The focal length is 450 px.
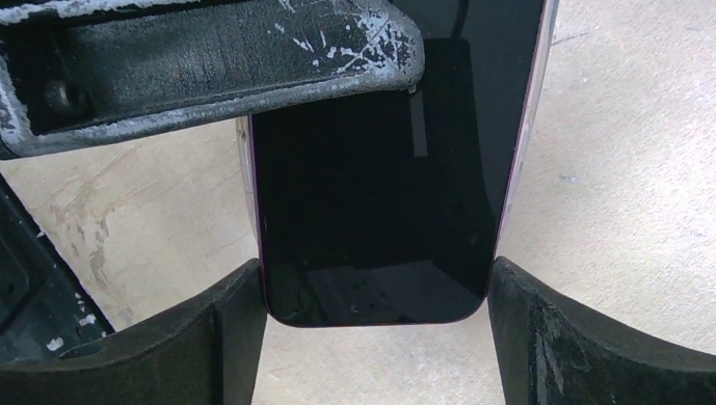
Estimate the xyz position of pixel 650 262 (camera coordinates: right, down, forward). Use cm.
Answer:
(12.2, 2.5, 17.9)

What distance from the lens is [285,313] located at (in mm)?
137

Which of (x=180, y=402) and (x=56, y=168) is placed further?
(x=56, y=168)

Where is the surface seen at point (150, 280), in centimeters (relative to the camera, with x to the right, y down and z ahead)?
(-12.0, 4.5, 26.5)

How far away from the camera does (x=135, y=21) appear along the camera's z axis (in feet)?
0.30

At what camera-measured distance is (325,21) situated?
9.6 cm

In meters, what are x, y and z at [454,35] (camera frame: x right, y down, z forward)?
(0.022, -0.038, 0.104)

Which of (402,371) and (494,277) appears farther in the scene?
(402,371)

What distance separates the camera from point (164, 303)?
261 mm

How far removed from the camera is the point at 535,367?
98 mm

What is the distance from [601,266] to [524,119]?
10.6 cm

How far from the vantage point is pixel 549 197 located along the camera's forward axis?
0.19m

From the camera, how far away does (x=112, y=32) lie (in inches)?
3.61

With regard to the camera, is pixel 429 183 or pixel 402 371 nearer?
pixel 429 183

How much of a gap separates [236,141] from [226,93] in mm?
156

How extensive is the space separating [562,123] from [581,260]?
6.0 cm

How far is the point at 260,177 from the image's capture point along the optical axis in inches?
4.68

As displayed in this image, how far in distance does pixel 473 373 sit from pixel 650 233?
98mm

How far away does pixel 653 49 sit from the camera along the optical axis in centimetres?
18.2

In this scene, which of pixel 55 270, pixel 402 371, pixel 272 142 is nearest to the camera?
pixel 272 142

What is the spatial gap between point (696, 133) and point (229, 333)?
191 mm

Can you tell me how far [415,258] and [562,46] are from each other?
0.13m

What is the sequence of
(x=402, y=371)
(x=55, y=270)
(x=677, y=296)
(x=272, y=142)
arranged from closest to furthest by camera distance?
1. (x=272, y=142)
2. (x=677, y=296)
3. (x=402, y=371)
4. (x=55, y=270)
